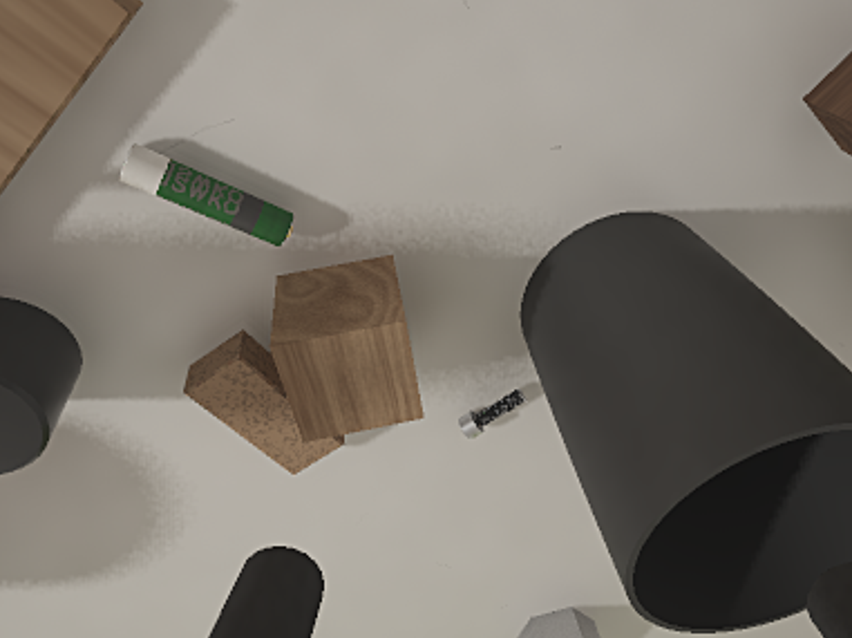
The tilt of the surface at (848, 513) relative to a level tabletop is 90°.
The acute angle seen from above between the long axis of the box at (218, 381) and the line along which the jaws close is 56°.
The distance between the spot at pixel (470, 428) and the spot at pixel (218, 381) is 91mm.
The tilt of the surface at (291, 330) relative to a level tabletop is 89°.
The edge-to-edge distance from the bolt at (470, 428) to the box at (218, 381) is 42mm.
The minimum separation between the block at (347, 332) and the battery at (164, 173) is 13mm.
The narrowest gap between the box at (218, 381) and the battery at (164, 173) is 35mm.
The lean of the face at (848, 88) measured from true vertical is 0°.
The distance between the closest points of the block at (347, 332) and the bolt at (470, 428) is 38mm.
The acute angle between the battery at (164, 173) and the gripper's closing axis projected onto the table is 31°.
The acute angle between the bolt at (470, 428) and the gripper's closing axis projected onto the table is 35°.
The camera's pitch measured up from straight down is 36°.
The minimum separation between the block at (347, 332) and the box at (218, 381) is 5mm.
